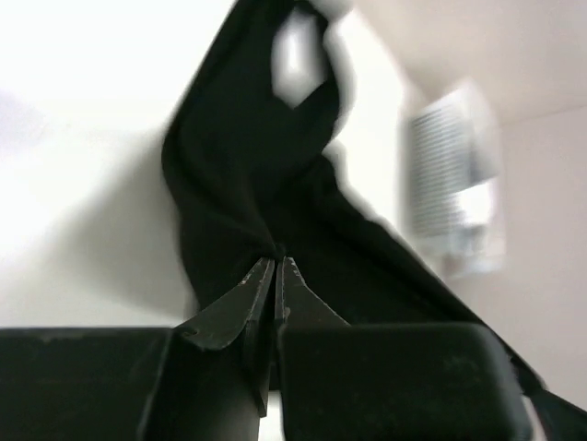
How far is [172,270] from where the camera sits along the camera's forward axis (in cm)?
32.6

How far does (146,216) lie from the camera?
1.025 feet

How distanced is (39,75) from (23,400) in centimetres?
31.0

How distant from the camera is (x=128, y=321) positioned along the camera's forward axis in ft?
0.957

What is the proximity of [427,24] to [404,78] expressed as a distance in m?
0.142

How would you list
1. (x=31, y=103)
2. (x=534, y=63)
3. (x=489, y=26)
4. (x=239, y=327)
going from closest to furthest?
1. (x=239, y=327)
2. (x=31, y=103)
3. (x=489, y=26)
4. (x=534, y=63)

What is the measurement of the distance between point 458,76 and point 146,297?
2.406ft

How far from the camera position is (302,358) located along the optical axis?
0.032m

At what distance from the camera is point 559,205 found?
29.37 inches

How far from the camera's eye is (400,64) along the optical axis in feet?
2.396

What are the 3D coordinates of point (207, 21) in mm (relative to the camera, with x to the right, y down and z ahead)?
(-93, -216, 389)

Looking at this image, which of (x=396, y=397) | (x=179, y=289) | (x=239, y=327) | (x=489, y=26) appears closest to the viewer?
(x=396, y=397)

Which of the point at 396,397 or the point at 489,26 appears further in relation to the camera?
the point at 489,26

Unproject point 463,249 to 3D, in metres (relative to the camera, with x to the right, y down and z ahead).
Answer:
(0.297, 0.051, 0.631)

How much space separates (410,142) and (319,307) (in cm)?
71.2

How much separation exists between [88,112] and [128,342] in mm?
310

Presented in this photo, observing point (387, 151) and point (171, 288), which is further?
point (387, 151)

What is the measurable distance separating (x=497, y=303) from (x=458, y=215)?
0.265m

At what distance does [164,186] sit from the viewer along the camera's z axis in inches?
12.97

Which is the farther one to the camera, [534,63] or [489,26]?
[534,63]

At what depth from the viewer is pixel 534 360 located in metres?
0.694

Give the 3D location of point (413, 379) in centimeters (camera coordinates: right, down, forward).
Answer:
(1.0, 1.4, 3.1)

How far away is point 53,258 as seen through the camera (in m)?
0.256
